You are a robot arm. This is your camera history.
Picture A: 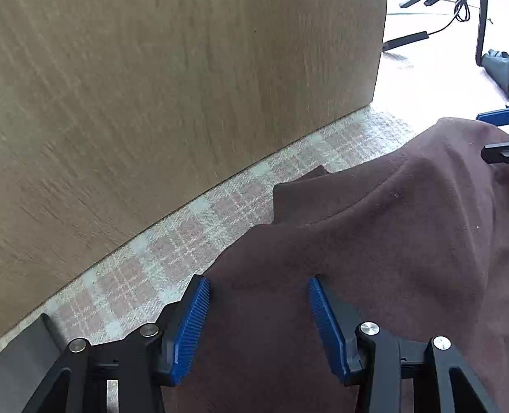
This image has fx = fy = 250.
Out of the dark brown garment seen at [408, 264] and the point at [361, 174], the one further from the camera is the point at [361, 174].
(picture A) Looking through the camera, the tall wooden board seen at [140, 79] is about 9.5 centimetres away.
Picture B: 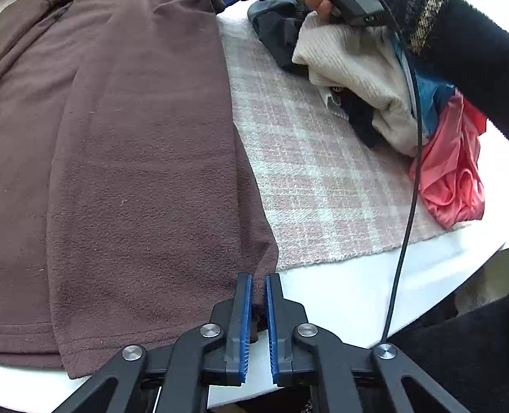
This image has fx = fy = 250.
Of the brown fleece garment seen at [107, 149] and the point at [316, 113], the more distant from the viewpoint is the point at [316, 113].
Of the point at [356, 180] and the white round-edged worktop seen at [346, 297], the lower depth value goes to the white round-edged worktop seen at [346, 297].
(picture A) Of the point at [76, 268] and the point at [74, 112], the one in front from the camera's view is the point at [74, 112].
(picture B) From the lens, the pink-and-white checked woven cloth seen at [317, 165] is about 20.5 centimetres away.
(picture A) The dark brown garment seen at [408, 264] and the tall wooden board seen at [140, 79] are 16.1 centimetres apart.
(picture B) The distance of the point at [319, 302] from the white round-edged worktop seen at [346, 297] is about 2.4 centimetres.
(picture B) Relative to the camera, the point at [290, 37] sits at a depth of 24.2 centimetres.
